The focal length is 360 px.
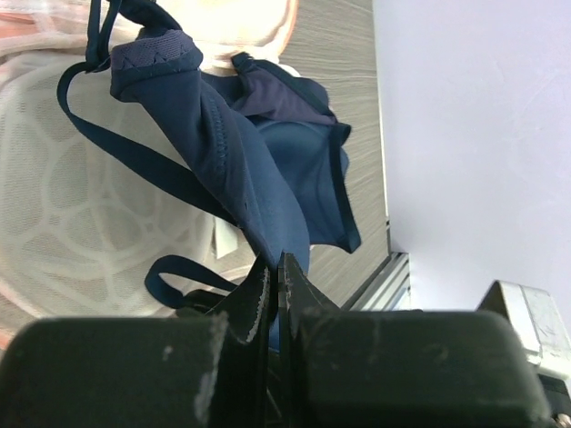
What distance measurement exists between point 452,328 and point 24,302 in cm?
20.6

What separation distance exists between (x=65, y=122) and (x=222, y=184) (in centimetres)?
12.1

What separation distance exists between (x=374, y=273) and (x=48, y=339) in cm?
56.7

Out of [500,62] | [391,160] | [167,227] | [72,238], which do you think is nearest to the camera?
[72,238]

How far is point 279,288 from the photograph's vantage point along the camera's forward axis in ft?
0.337

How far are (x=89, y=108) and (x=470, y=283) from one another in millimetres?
670

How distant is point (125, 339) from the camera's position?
0.106ft

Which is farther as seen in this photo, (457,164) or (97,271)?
(457,164)

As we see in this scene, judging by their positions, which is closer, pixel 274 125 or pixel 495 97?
pixel 274 125

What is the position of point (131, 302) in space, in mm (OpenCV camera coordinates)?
(-97, 55, 223)

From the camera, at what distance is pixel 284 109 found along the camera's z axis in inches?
10.55

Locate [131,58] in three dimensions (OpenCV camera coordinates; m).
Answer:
(-0.048, -0.048, 0.110)

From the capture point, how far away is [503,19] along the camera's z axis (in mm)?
510

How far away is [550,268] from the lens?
57.3 cm

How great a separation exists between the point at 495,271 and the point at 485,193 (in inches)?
5.67

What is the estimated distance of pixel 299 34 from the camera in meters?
0.362

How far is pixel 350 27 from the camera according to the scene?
457 mm

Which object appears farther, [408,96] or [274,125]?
[408,96]

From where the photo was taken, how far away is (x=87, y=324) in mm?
34

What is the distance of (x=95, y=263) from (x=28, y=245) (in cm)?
3.6

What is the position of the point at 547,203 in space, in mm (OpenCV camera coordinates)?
(407, -17, 547)

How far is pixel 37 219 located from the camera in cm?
17.9

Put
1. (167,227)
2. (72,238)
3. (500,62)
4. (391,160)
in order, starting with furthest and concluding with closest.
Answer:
1. (391,160)
2. (500,62)
3. (167,227)
4. (72,238)
